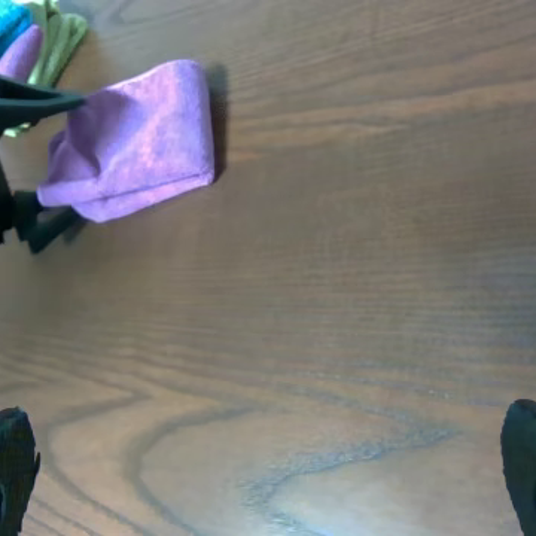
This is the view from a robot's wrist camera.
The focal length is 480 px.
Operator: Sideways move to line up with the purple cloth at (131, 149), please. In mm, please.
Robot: left: 102
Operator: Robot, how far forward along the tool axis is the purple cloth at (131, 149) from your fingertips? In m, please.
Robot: 0.313
